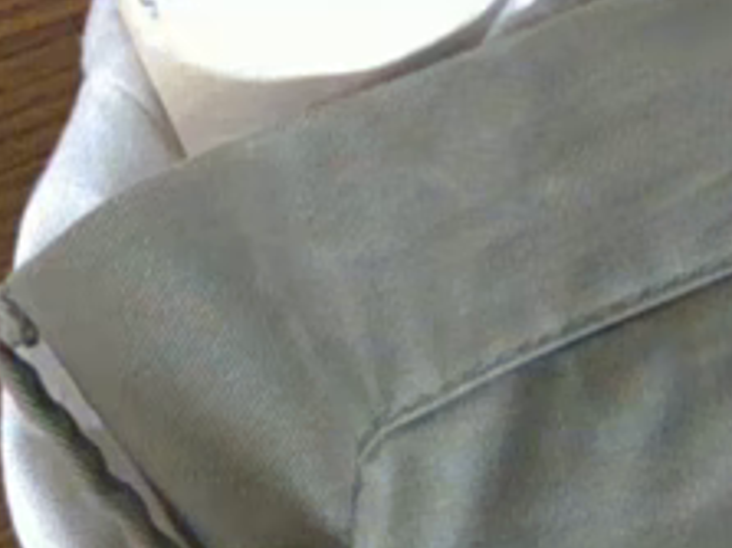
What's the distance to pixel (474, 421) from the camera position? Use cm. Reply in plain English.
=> From the viewpoint of this photo, pixel (474, 421) is 12.0 centimetres away.
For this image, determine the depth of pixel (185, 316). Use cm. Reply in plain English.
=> Pixel (185, 316) sits 11.5 centimetres from the camera.
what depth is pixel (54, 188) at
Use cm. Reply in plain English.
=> The scene depth at pixel (54, 188) is 12.8 centimetres.
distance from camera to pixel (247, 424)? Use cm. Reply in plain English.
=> The z-distance from the camera to pixel (247, 424) is 11.5 centimetres.
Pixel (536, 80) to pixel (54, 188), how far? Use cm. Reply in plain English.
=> The distance from pixel (536, 80) to pixel (54, 188) is 5.9 centimetres.
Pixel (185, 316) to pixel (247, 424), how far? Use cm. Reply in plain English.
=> Between pixel (185, 316) and pixel (247, 424), the distance is 1.3 centimetres.
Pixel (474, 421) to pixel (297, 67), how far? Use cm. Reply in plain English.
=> Pixel (297, 67) lies at a distance from pixel (474, 421) of about 4.5 centimetres.
